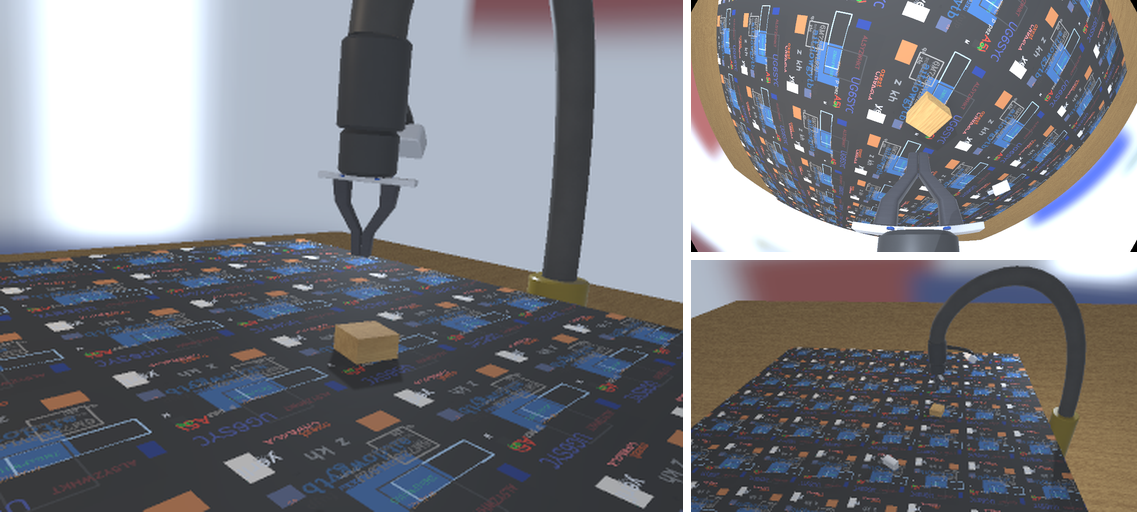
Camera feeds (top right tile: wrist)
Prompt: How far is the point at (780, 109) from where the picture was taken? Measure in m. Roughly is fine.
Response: In camera coordinates, the point at (780, 109) has a depth of 0.23 m.

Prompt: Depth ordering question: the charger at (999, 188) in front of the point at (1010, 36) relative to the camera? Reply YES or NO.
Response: NO.

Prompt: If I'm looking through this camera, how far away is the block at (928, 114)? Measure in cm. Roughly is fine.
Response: Measured from the camera, the block at (928, 114) is 20 cm away.

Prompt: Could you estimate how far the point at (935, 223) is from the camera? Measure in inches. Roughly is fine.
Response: From the lens, the point at (935, 223) is about 22 in away.

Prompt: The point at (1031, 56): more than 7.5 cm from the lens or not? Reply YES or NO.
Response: YES.

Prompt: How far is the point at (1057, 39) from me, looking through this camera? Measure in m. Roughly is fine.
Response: Looking through the camera, the point at (1057, 39) is about 0.14 m away.

